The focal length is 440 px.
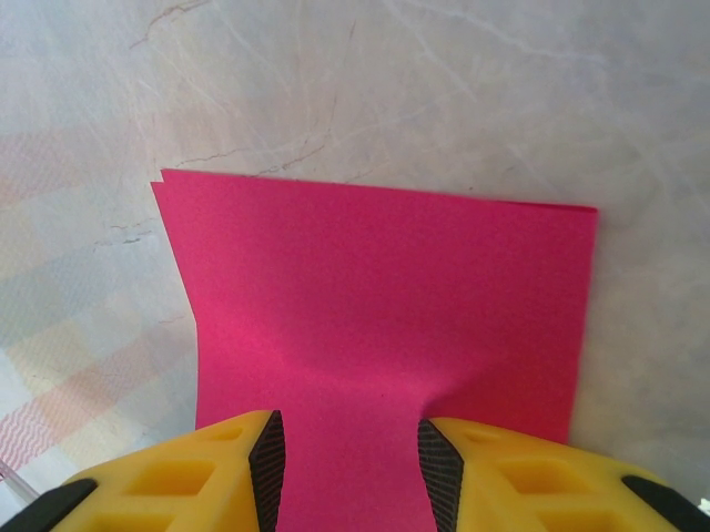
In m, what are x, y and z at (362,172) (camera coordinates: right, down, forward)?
(0.002, -0.016, 0.073)

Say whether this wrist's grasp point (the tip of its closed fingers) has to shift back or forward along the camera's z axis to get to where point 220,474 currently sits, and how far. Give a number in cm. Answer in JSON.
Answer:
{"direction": "back", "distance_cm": 2.9}

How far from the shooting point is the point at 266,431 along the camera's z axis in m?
0.08

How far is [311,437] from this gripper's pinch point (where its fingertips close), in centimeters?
2.9

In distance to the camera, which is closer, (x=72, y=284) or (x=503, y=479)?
(x=503, y=479)

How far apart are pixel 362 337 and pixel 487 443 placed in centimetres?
3.1

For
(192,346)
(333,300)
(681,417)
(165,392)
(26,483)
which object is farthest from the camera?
(26,483)

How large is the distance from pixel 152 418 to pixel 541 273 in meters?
0.17

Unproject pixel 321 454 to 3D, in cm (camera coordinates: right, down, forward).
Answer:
(-0.8, 5.1, 11.8)

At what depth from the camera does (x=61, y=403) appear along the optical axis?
0.25m

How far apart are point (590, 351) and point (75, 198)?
14.2 centimetres

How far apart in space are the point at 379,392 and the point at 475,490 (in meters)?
0.04

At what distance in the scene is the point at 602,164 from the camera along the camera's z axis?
54 millimetres

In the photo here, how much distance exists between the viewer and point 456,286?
72 millimetres

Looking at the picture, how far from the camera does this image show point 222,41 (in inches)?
3.04

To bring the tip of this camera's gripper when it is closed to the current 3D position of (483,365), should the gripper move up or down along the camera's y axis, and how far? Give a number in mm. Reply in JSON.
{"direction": "up", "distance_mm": 18}

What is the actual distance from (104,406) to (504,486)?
0.21 metres

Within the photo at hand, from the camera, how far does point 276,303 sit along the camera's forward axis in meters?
0.10

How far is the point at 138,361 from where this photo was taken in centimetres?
16.2

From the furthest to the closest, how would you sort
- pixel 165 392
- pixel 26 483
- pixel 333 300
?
pixel 26 483, pixel 165 392, pixel 333 300

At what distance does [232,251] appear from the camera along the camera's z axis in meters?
0.10

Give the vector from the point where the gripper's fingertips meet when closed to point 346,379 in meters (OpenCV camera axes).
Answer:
(-0.002, -0.010, 0.006)

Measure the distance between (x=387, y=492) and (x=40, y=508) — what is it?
0.08 meters

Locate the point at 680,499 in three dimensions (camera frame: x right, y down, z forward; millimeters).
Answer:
(43, 30, 56)

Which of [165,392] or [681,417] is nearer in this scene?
[681,417]

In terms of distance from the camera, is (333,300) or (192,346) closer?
(333,300)

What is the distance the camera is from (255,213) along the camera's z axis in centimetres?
9.1
